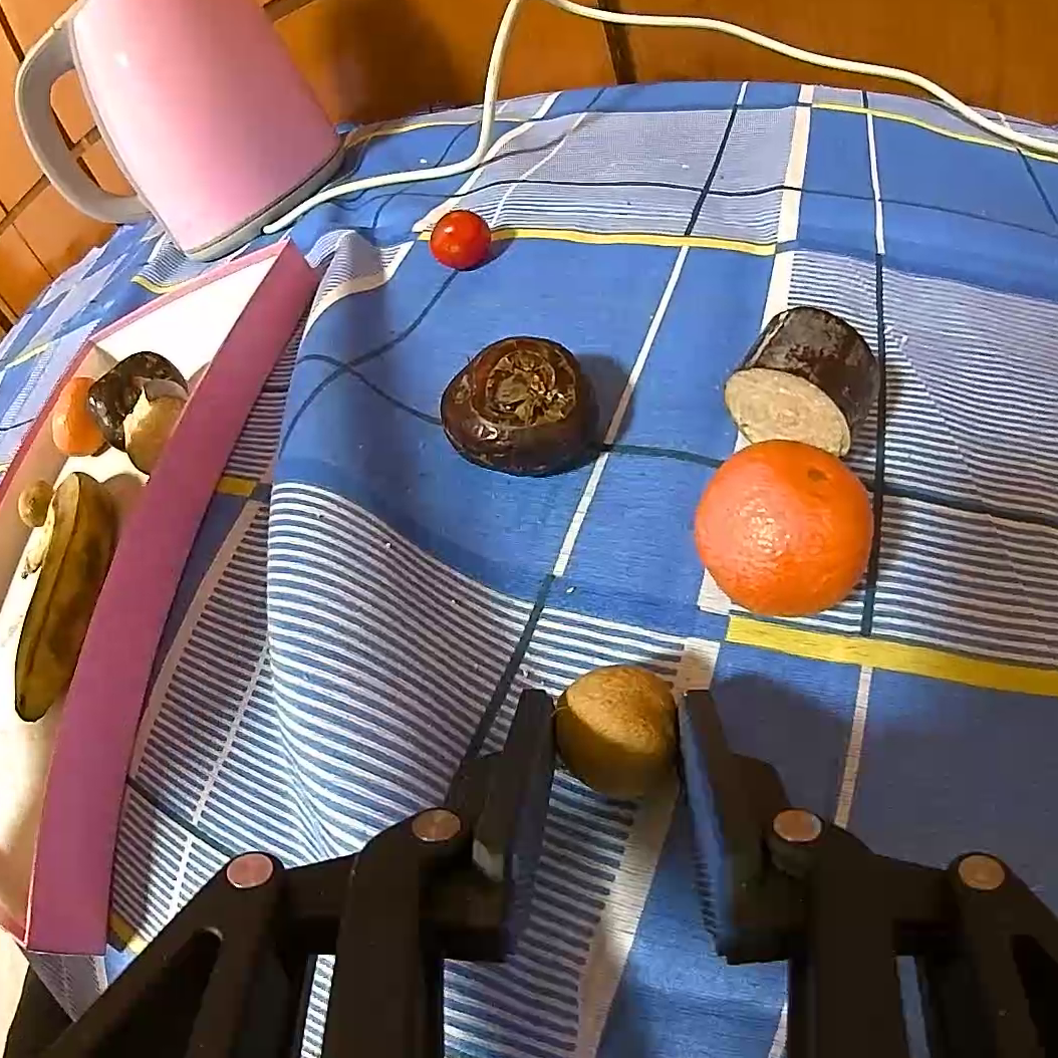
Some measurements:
If a person described the big orange near x=780, y=519 as being to the left of the red tomato near x=463, y=238 here, did they make an error? Answer: Yes
A point one quarter of the way from the red tomato near x=463, y=238 toward the big orange near x=780, y=519 lies on which side of the red tomato near x=463, y=238, right or left? Answer: Right
Would the camera flash's light be weaker by the time it reached the red tomato near x=463, y=238 than at the big orange near x=780, y=519? Answer: Yes
If the only one of the small tan round fruit near x=613, y=714 and the red tomato near x=463, y=238 left unmoved is the one nearest the lens, is the small tan round fruit near x=613, y=714 left unmoved? Answer: Yes
